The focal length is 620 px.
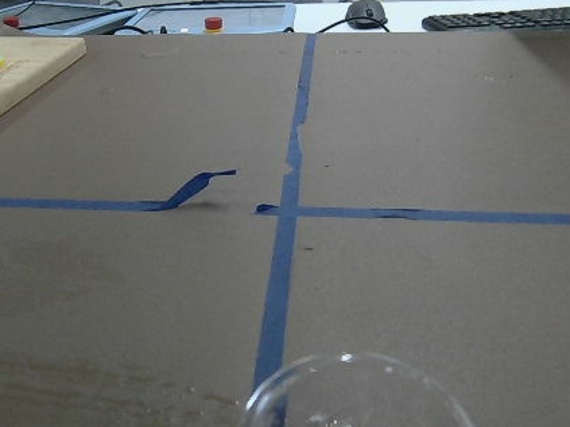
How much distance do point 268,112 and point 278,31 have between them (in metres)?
0.566

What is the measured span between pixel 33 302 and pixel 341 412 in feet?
0.475

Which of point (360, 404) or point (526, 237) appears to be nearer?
point (360, 404)

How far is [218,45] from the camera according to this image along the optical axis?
654 millimetres

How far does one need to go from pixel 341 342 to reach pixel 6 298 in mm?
151

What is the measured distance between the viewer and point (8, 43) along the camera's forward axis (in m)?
0.608

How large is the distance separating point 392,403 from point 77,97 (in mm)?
394

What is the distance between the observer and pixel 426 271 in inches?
11.67

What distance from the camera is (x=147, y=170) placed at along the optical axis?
1.280ft

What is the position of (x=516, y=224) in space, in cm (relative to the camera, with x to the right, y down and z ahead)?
(11.9, 0.5, 33.3)

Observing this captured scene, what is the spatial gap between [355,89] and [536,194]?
0.664ft

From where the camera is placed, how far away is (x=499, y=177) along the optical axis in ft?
1.245

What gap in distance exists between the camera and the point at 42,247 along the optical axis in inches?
12.26

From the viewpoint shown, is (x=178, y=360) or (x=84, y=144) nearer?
(x=178, y=360)

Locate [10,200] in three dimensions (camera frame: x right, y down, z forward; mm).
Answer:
(-162, -8, 356)

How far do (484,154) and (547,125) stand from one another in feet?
0.244

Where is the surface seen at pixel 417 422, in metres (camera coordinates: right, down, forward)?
(0.044, 0.071, 0.219)

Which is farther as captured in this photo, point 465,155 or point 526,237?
point 465,155

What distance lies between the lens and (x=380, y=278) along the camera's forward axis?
29.1 cm

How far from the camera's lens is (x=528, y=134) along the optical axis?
43.6 cm

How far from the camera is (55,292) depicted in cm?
27.9

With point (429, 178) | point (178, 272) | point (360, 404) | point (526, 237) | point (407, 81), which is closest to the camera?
point (360, 404)

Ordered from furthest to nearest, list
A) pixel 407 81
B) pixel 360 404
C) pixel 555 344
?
1. pixel 407 81
2. pixel 555 344
3. pixel 360 404
